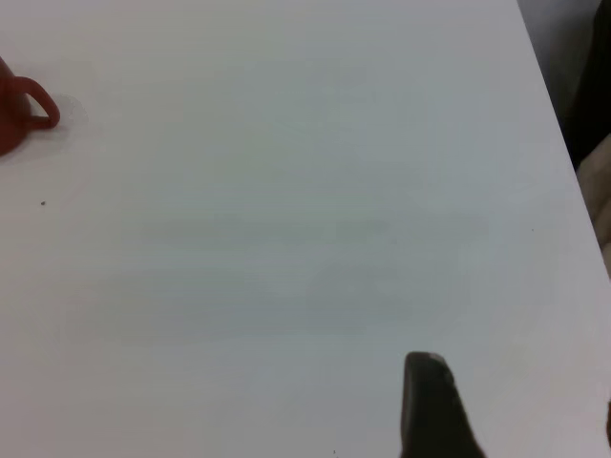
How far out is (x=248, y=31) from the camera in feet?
2.07

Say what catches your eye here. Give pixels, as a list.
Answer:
- red cup [10, 114]

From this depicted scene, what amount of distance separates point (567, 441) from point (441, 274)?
14.9 cm

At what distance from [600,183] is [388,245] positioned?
0.40m

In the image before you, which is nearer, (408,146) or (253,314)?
(253,314)

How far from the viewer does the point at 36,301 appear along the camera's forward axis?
470 mm

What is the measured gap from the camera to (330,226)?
1.645 ft

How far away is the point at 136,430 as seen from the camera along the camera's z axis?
41.7 centimetres

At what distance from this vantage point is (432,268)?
1.571ft

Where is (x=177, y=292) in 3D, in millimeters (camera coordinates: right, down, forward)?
(-100, 48, 472)

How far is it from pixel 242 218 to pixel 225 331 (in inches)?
4.11

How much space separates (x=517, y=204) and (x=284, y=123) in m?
0.23

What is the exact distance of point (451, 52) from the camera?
1.993ft

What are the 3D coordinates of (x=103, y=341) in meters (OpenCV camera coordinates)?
(-0.152, 0.083, 0.452)

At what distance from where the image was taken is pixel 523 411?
16.51 inches

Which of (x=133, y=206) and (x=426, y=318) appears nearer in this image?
(x=426, y=318)

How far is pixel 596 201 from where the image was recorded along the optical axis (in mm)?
722
